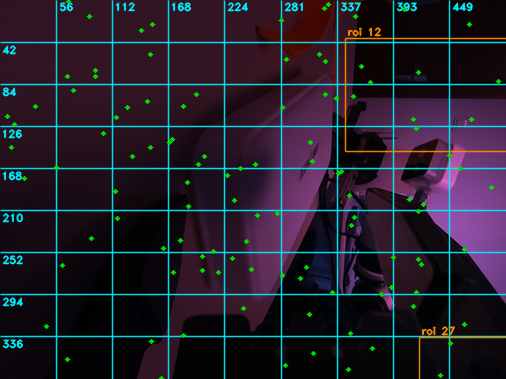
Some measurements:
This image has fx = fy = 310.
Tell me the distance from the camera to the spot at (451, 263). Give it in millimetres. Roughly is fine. Around 77 millimetres.
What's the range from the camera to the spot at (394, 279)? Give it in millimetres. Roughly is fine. Around 98 millimetres.
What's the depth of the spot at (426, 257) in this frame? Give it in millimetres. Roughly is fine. Around 81 millimetres.
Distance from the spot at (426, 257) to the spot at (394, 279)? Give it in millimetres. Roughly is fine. Around 20 millimetres.
